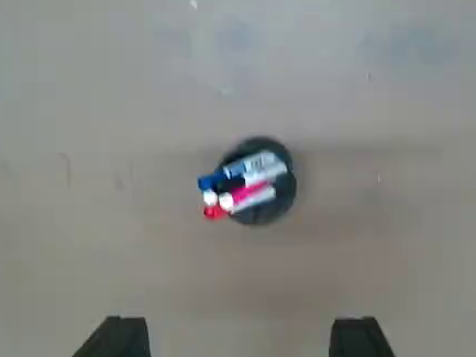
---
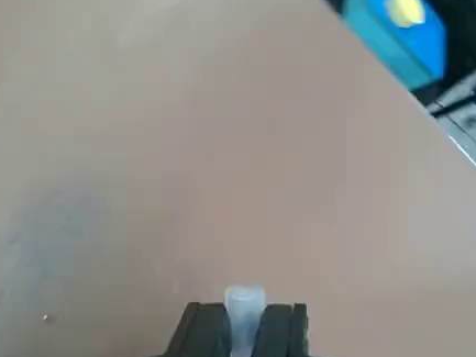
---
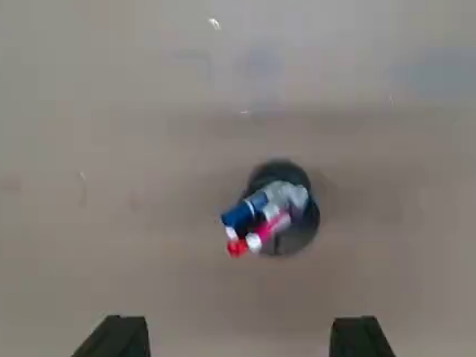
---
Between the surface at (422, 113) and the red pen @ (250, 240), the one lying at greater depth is the surface at (422, 113).
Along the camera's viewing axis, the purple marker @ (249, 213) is 0.430m out.
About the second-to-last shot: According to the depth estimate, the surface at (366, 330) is 0.490m from the camera.
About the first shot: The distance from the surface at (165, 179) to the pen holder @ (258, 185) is 0.151m.
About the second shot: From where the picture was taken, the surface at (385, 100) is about 0.644m away.
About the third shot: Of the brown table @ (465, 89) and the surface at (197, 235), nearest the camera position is the brown table @ (465, 89).
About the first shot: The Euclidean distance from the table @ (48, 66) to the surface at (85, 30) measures 0.067m.
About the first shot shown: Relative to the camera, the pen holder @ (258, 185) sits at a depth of 0.479m.
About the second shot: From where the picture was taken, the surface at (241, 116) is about 0.486m away.
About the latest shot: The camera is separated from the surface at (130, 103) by 0.534m.
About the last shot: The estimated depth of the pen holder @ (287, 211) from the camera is 0.477m.
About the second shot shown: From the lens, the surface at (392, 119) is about 0.639m away.
